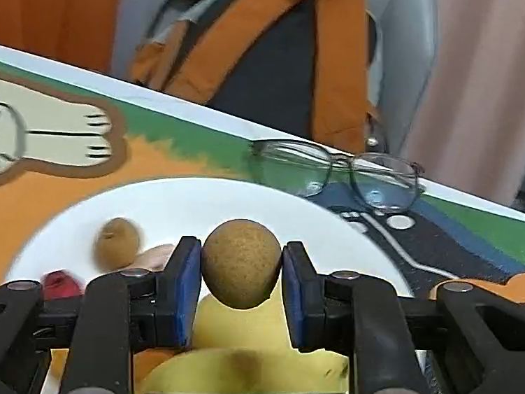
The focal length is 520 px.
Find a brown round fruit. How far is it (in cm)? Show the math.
Pixel: (239, 262)
Edge pixels: (231, 308), (247, 220)
Apparent size = sqrt((247 - 231)^2 + (308 - 220)^2) = 89 px
Actual size ≈ 2.6 cm
Distance = focal length * actual size / apparent size = 520 * 2.6 / 89 = 15.2 cm
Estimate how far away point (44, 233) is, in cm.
25.4
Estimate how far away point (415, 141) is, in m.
1.455
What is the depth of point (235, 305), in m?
0.140
